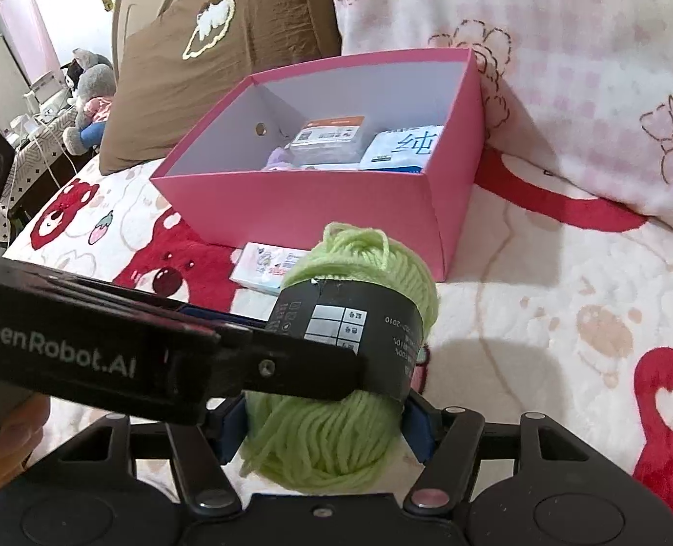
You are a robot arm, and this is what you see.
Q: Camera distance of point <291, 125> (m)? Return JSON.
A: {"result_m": 0.460}
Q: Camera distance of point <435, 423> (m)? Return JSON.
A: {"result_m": 0.095}
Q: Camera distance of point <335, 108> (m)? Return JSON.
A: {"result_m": 0.408}
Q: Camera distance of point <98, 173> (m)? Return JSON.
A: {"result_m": 0.724}
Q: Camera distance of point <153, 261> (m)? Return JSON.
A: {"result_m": 0.411}
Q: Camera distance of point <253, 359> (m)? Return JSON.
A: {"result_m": 0.087}
